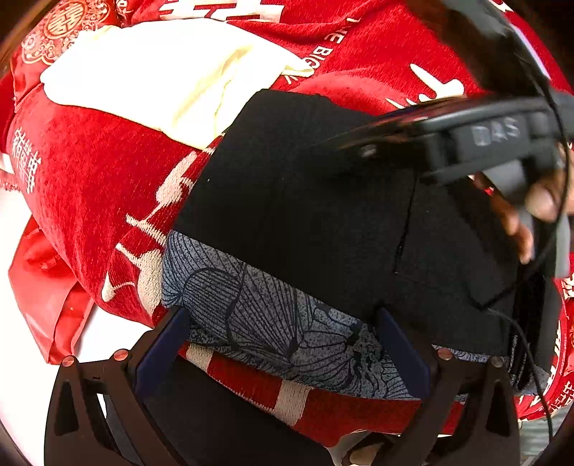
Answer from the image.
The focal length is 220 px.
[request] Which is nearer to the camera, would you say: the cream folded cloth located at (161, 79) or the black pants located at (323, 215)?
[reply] The black pants
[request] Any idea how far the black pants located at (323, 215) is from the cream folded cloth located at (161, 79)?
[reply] 22.0 cm
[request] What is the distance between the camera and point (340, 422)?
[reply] 10.5 cm
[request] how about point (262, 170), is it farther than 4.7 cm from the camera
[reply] Yes
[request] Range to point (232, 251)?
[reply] 10.3 cm
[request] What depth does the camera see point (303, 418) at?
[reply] 10.2 cm
